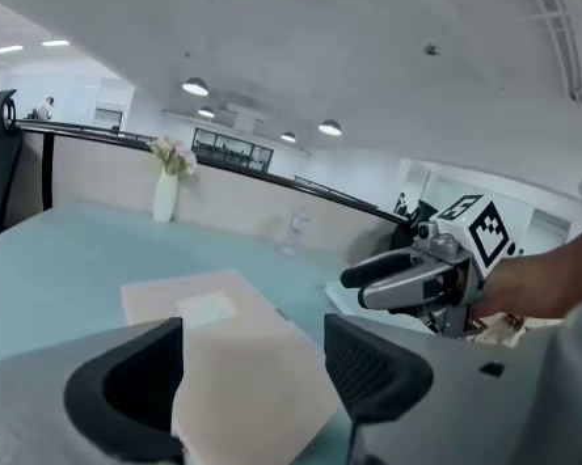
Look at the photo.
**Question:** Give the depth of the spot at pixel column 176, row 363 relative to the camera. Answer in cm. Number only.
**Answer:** 6.7

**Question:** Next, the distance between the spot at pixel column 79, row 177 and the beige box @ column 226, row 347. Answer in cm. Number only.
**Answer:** 82.0

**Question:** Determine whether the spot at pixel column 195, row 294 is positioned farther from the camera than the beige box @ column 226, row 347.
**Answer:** Yes

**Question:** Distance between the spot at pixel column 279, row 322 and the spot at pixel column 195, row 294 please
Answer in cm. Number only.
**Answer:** 15.3

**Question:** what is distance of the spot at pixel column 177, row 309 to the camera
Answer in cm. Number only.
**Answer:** 25.8

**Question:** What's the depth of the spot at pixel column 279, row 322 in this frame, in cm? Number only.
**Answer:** 32.4

